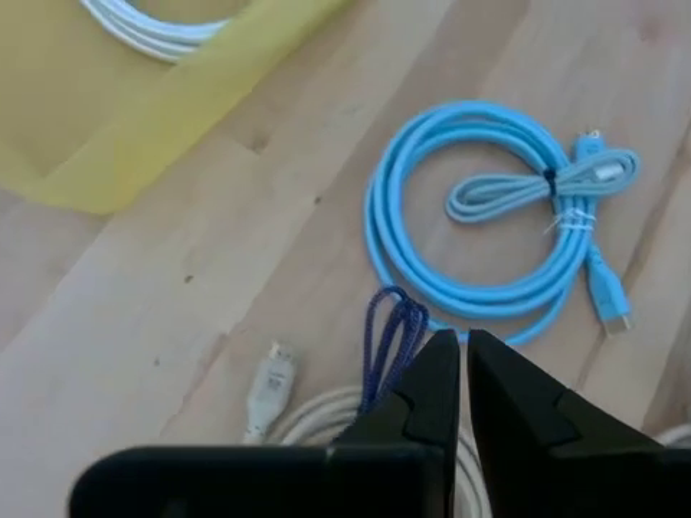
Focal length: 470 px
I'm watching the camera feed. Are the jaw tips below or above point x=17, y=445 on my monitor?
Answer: The jaw tips appear above point x=17, y=445 in the image.
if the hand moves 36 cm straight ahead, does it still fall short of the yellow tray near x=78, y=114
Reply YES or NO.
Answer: NO.
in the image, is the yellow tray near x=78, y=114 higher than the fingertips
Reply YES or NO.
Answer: YES.
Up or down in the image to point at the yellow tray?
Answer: Move the hand up.
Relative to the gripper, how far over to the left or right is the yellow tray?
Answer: About 20.2 cm to the left.
